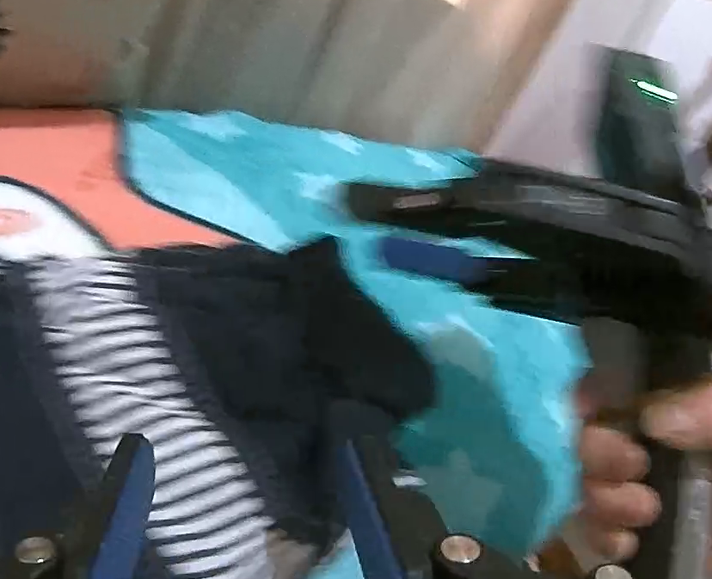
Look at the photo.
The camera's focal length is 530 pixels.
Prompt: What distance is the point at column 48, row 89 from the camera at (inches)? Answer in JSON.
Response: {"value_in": 12.4}

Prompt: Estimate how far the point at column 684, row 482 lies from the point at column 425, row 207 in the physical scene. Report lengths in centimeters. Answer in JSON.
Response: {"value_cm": 14.2}

